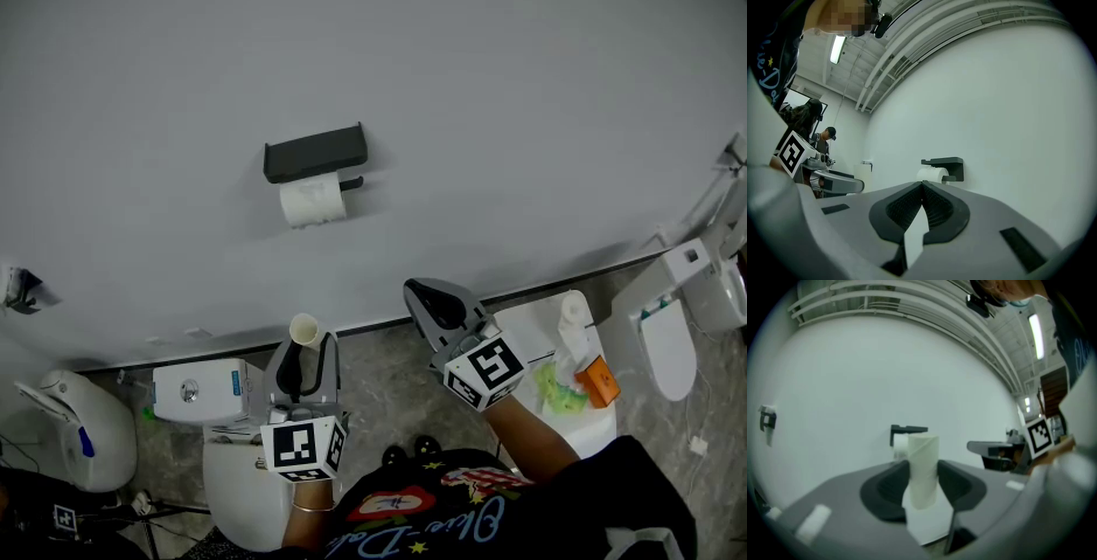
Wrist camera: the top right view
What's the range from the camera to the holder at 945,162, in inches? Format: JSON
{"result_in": 11.8}
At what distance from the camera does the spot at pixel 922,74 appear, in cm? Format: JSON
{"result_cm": 91.6}
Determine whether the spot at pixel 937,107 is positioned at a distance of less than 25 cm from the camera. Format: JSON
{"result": false}
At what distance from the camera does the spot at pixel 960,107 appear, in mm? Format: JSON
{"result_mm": 431}
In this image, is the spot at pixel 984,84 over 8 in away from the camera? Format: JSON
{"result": true}
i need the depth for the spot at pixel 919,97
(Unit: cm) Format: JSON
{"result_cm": 75.6}
